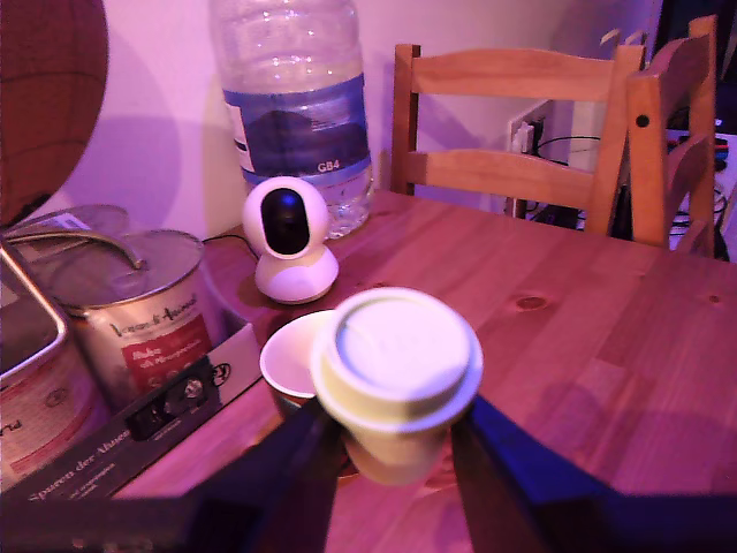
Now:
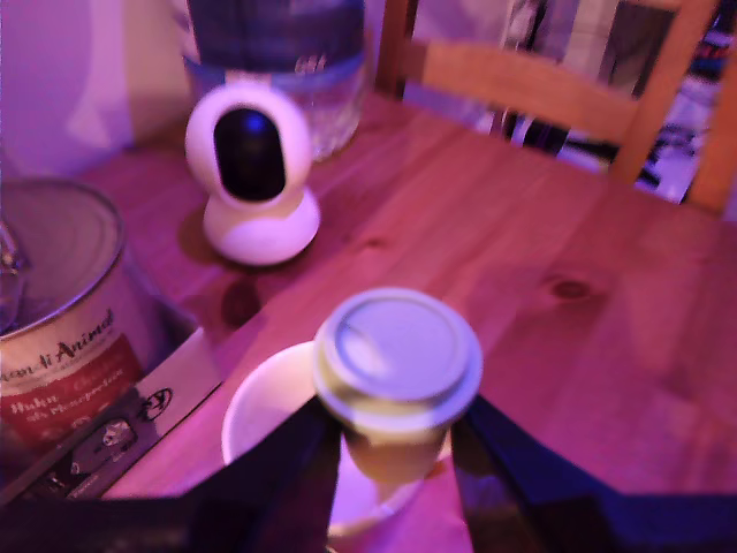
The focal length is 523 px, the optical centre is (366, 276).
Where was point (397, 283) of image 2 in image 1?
hidden
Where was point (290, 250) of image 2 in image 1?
[317, 289]
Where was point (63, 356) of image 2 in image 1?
[166, 318]
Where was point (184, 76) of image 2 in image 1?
[244, 189]
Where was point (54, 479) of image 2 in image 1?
[154, 412]
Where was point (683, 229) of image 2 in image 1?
[627, 257]
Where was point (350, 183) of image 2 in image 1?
[364, 249]
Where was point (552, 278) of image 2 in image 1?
[516, 296]
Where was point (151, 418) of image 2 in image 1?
[216, 385]
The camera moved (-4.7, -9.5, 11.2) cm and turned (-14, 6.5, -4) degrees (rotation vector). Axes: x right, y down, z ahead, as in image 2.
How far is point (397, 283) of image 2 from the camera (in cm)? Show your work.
Same point in image 1: hidden, so can't triangulate
Estimated depth ≈ 36.7 cm
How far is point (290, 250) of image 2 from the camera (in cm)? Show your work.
Same point in image 1: (317, 289)
Lens distortion: small
Without the rotation = (317, 289) rotated by (14, -6.5, 4) degrees = (258, 153)
Parallax in y = 153 - 250 = -97 px
Pixels from centre = 153 - 276 = -123 px
Depth = (focal length · move down - pixels from centre · move ahead) / parallax = (523 · (-9.5) - (-123) · 11.2) / (-97) = (-4968.5 - (-1377.6)) / (-97) = -3590.9 / (-97) = 37.0 cm
